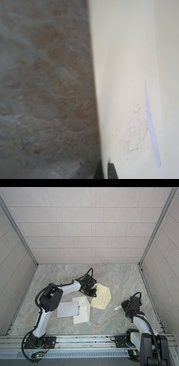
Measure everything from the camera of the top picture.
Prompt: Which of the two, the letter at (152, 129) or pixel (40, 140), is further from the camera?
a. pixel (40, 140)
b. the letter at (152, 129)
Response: b.

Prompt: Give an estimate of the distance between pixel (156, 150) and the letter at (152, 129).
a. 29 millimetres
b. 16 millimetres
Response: a.

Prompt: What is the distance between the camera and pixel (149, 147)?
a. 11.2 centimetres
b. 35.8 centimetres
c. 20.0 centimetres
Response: a.

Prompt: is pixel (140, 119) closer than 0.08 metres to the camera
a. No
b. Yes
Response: a.

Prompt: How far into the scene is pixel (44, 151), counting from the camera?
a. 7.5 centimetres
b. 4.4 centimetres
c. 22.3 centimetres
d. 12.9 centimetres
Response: a.

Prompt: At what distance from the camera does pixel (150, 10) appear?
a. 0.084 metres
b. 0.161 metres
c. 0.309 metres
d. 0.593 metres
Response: a.

